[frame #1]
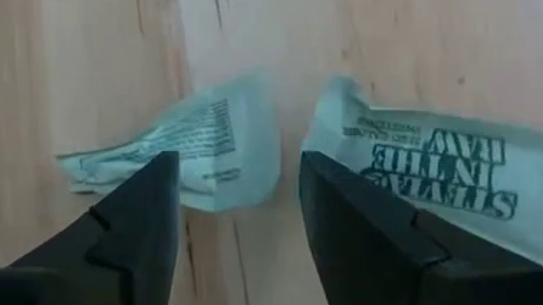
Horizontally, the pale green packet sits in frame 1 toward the right.
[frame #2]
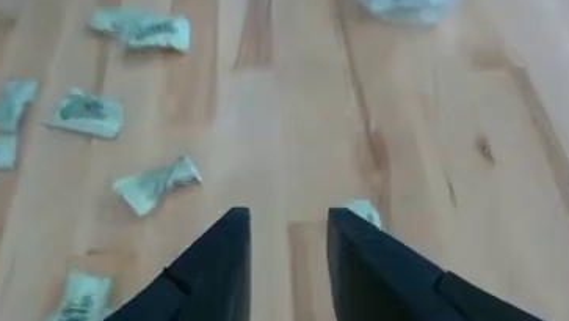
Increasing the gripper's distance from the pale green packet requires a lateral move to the right.
